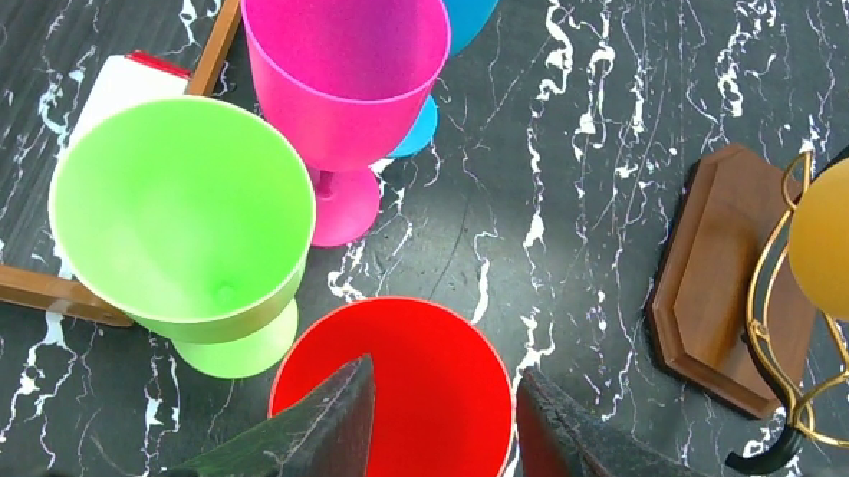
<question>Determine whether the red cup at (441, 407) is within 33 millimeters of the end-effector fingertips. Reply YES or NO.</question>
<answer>NO</answer>
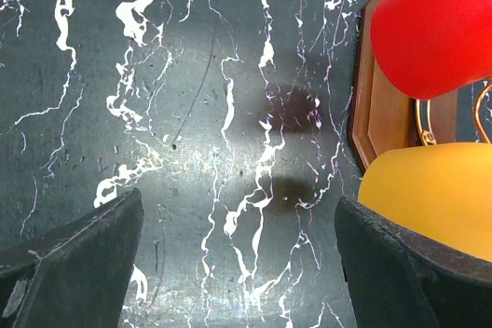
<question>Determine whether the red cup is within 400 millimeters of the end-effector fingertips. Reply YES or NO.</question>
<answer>YES</answer>
